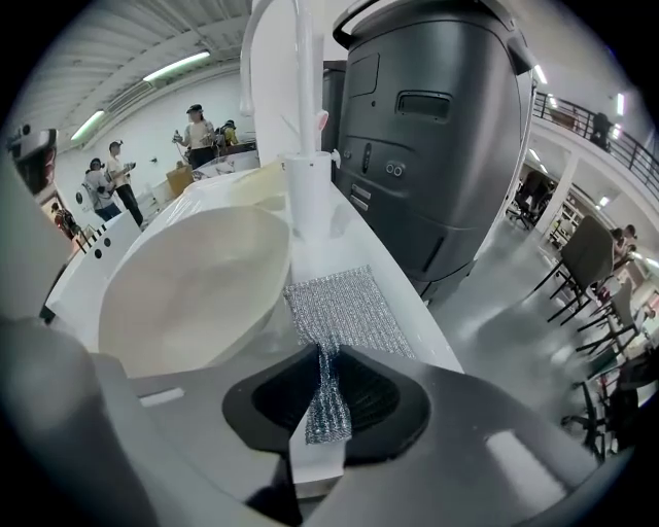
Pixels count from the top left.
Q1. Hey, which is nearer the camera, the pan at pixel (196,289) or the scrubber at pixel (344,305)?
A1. scrubber

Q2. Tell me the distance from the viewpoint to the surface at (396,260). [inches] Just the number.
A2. 17.0

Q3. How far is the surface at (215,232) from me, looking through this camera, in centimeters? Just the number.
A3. 24.0

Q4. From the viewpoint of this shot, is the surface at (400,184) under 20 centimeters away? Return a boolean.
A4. false

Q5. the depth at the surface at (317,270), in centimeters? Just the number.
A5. 17.3

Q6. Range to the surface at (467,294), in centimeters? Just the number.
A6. 72.8

